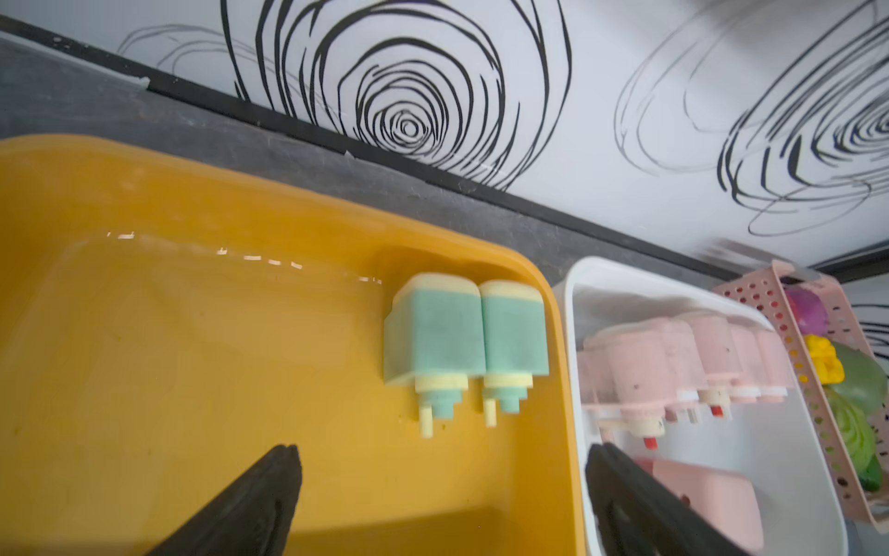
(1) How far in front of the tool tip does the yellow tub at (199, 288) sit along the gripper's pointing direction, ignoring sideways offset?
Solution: 129 millimetres
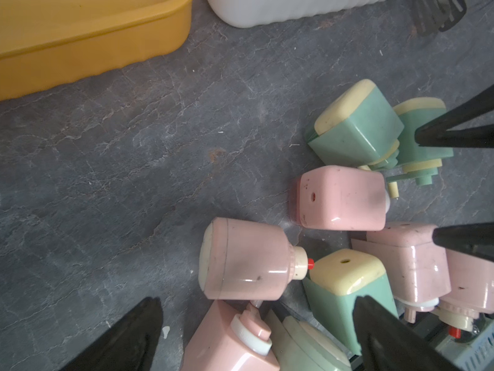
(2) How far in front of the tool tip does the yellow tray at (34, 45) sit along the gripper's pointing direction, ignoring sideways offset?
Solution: 100 millimetres
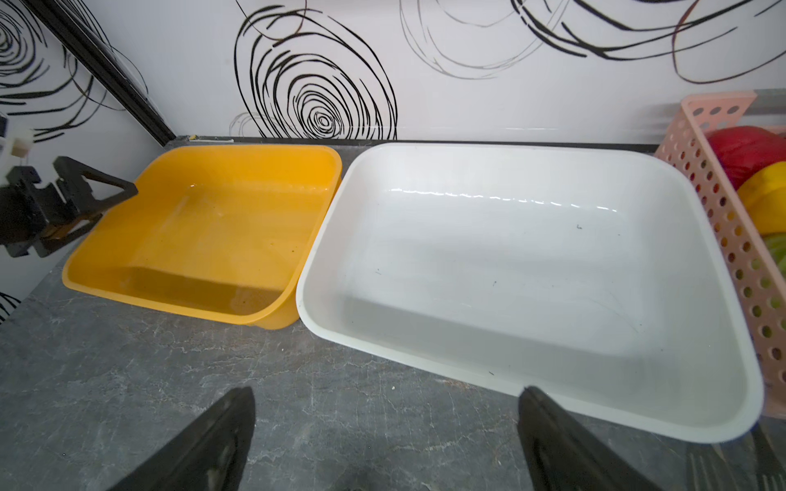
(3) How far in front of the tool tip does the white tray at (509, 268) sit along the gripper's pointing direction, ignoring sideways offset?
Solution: 212 millimetres
